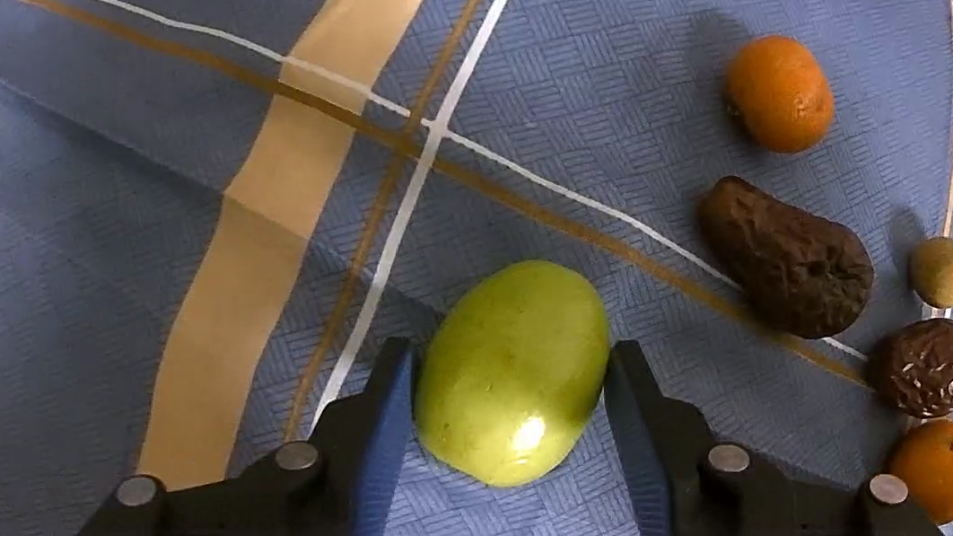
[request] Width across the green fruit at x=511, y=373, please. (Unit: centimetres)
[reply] Around 3.6 centimetres across.
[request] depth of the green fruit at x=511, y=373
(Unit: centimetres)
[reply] 9.9 centimetres.
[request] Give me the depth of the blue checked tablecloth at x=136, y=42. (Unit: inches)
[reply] It's roughly 5.3 inches from the lens.
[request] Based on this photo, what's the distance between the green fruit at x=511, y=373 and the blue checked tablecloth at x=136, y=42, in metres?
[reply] About 0.142 metres apart.
